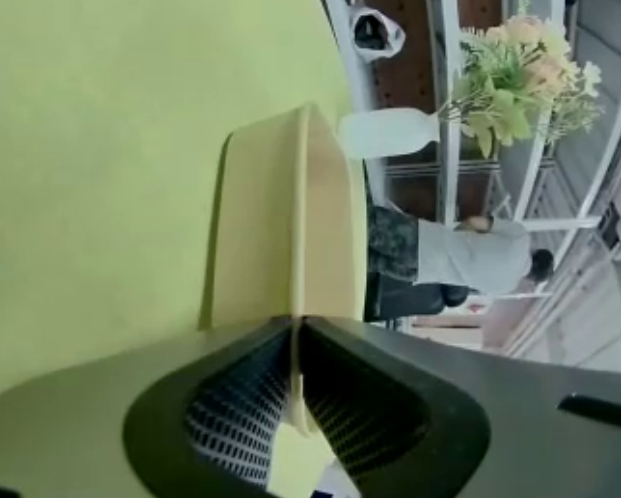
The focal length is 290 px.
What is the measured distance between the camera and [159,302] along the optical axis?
11.2cm

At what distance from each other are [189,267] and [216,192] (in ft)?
0.121

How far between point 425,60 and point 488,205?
1493 mm

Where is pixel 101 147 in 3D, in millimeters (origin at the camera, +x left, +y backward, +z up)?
(71, -81, 31)

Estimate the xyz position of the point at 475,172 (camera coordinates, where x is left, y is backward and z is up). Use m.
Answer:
(-1.363, -2.177, 0.573)

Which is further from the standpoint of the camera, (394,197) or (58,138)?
(394,197)

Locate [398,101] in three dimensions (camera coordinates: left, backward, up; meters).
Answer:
(-0.638, -1.839, 1.016)

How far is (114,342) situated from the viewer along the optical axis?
94 mm

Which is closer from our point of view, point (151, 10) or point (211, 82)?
point (151, 10)

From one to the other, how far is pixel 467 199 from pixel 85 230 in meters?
2.854

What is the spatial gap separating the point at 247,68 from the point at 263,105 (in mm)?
28

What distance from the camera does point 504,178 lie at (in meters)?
1.876

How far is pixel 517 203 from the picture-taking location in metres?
1.595

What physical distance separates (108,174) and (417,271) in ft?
4.963

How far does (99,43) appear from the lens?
7.0cm

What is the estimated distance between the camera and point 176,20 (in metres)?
0.100

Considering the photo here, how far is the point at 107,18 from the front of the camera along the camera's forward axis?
2.74 inches

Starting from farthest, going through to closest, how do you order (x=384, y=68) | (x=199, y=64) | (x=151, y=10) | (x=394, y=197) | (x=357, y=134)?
1. (x=394, y=197)
2. (x=384, y=68)
3. (x=357, y=134)
4. (x=199, y=64)
5. (x=151, y=10)

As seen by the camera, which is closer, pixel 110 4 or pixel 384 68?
pixel 110 4

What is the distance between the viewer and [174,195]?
0.380 ft

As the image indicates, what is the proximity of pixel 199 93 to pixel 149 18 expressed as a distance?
4.3cm

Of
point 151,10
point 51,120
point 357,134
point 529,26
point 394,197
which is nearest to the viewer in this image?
point 51,120

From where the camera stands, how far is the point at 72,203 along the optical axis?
75 millimetres
